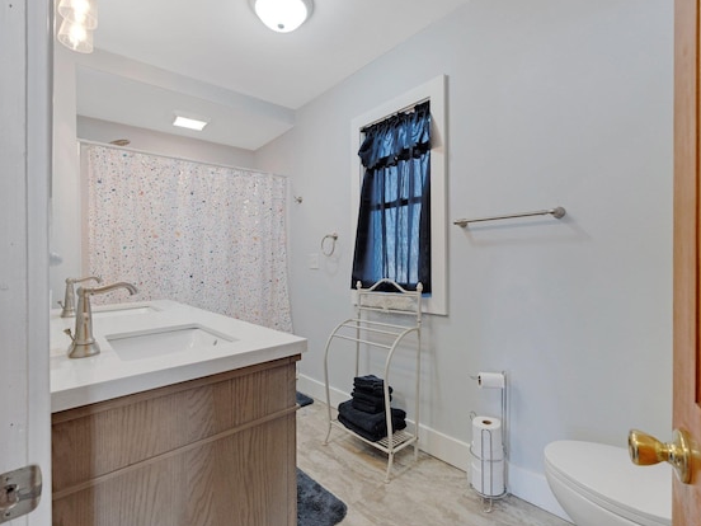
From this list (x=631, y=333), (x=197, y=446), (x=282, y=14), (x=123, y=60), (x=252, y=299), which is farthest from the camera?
(x=252, y=299)

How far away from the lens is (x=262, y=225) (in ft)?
10.0

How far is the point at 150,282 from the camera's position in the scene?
8.18 feet

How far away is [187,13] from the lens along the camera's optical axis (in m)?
1.95

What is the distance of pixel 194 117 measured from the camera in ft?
9.85

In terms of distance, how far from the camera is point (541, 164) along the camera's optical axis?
1575 millimetres

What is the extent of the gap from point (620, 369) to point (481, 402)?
25.0 inches

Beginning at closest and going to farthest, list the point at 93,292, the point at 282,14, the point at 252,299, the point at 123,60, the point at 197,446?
1. the point at 197,446
2. the point at 93,292
3. the point at 282,14
4. the point at 123,60
5. the point at 252,299

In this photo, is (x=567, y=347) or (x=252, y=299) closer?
(x=567, y=347)

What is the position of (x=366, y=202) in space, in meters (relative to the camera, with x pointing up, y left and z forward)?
(0.40, -0.11, 2.34)

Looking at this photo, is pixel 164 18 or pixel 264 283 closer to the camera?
pixel 164 18

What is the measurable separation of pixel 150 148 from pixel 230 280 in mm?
1584

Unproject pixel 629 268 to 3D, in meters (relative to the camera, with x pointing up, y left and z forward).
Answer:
(-0.02, -1.06, 1.34)

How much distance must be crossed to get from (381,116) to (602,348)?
1735mm

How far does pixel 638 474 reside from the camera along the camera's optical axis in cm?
109

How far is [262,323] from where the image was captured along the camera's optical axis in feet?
10.0

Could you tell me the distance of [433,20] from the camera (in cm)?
200

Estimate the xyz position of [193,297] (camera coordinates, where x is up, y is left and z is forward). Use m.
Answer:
(-0.26, 1.18, 2.69)

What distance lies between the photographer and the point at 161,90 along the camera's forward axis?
8.28ft

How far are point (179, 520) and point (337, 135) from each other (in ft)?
7.95

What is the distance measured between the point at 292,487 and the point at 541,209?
1.46 meters

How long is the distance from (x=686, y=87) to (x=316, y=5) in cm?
188

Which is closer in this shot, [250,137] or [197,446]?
[197,446]
